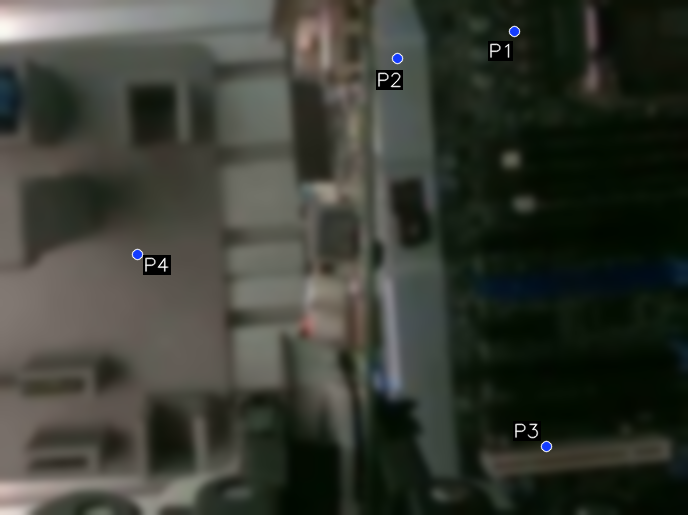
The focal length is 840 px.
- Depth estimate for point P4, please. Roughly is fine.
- 16 inches.
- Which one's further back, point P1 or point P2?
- Point P1.
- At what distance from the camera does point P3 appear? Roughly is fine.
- 16 inches.
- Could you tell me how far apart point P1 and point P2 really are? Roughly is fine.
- 7 inches.
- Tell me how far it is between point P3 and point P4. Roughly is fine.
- 8 inches.
